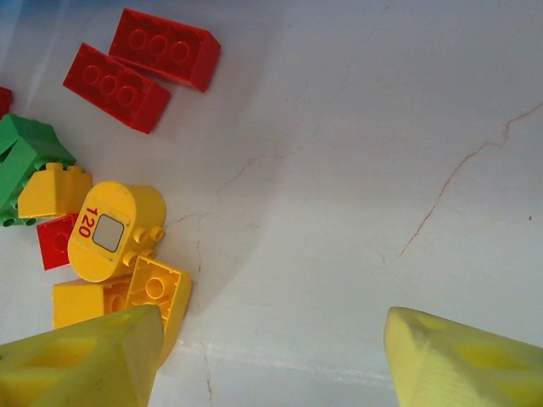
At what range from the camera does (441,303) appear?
0.176 metres

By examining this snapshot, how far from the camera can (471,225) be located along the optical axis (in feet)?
0.570

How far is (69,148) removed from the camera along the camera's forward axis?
0.245 metres

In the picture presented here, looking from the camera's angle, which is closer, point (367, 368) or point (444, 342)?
point (444, 342)

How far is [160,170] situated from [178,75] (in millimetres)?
63

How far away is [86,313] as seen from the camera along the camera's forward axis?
0.200 metres

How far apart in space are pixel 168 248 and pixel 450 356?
0.612ft

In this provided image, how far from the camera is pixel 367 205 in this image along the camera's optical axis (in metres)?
0.188

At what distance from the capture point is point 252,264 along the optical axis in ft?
0.673

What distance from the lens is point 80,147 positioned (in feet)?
0.797

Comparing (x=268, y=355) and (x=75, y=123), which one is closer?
(x=268, y=355)

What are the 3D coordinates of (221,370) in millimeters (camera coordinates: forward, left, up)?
(209, 30, -105)

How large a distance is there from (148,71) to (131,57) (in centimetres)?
1.3

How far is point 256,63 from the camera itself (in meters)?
0.208

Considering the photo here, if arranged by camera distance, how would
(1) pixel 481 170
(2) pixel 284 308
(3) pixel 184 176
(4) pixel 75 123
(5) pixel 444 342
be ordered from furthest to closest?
(4) pixel 75 123, (3) pixel 184 176, (2) pixel 284 308, (1) pixel 481 170, (5) pixel 444 342

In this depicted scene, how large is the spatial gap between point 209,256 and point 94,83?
0.442 ft

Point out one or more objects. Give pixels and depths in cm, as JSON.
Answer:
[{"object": "yellow brick", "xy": [158, 292], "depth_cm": 19.9}]

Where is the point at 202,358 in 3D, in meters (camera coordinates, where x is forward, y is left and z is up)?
(0.212, 0.043, -0.099)
